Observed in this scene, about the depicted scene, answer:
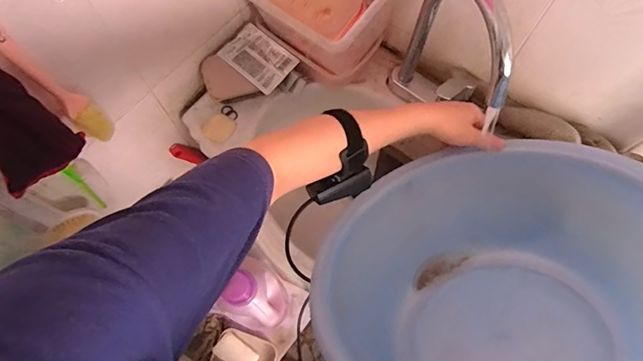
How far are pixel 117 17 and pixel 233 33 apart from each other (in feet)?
0.728

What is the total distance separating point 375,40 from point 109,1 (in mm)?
382

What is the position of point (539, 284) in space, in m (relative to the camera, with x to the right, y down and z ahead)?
(0.277, 0.132, 0.543)

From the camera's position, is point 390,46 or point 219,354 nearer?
point 390,46

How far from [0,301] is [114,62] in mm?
431

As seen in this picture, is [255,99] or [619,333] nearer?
[619,333]

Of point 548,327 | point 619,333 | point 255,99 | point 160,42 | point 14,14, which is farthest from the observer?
point 255,99

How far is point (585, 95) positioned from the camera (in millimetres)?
558

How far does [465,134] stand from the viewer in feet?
1.711

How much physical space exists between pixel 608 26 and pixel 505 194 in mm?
226

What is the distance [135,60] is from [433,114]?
1.311 ft

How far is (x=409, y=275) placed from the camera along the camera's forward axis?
60.9cm

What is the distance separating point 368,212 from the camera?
565 mm

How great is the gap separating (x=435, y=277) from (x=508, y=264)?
100 millimetres

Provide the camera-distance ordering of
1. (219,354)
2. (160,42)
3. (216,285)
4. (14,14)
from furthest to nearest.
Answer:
(219,354) → (160,42) → (14,14) → (216,285)

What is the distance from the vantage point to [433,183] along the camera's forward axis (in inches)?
23.02

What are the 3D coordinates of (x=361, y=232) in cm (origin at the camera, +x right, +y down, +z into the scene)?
(5.3, 6.8, 56.1)

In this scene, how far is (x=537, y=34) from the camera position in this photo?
53.1cm

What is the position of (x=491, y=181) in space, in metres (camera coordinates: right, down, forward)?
(0.227, 0.001, 0.565)

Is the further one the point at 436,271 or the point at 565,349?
the point at 436,271

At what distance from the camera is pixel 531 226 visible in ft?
1.830

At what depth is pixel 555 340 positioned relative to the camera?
510mm

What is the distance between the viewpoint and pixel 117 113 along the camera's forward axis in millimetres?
614
